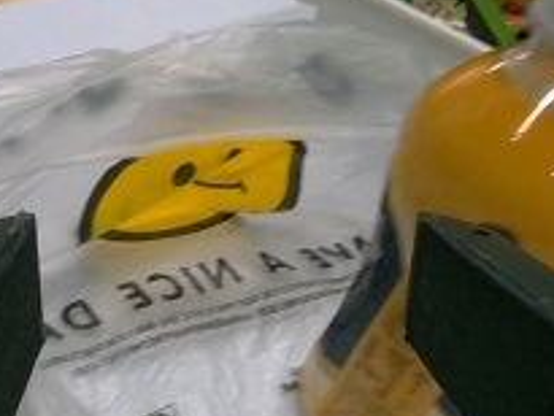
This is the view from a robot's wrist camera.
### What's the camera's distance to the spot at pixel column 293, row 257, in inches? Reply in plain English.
From the viewpoint of this photo, the spot at pixel column 293, row 257 is 10.4 in away.

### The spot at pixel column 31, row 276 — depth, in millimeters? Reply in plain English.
From the viewpoint of this photo, the spot at pixel column 31, row 276 is 91 mm away.

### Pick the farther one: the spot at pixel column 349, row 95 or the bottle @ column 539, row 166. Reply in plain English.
Out of the spot at pixel column 349, row 95 and the bottle @ column 539, row 166, the one further from the camera is the spot at pixel column 349, row 95.

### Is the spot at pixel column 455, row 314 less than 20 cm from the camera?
yes

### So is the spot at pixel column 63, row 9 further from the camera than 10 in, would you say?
yes

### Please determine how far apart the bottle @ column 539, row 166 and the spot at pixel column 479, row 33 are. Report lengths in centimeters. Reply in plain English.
The real-world distance between the bottle @ column 539, row 166 and the spot at pixel column 479, row 33 is approximately 28.0 cm.

